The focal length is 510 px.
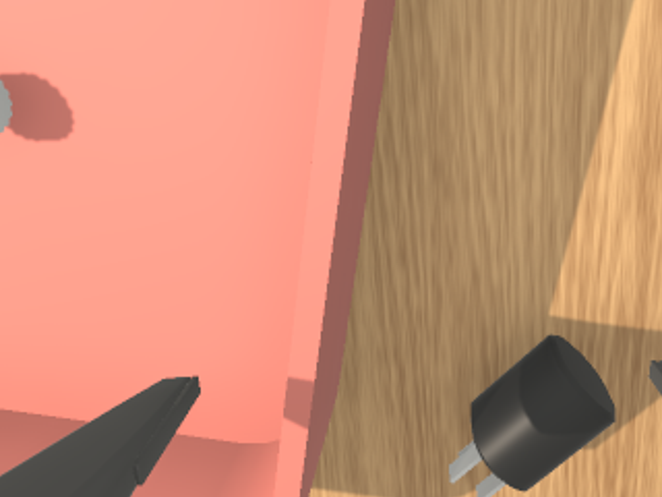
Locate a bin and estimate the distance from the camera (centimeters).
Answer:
(135, 81), 15.9 centimeters

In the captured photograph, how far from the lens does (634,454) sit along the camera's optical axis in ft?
0.594

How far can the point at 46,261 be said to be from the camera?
0.623 feet

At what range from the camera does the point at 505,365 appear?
0.176 metres

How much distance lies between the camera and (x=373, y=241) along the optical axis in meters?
0.168

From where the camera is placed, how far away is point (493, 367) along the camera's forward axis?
0.178 m

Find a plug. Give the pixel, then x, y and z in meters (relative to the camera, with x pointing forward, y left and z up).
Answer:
(534, 419), at (0.148, -0.062, -0.050)

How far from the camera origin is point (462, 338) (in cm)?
17.6

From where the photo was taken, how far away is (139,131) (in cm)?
16.5

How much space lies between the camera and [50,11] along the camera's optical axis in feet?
0.511
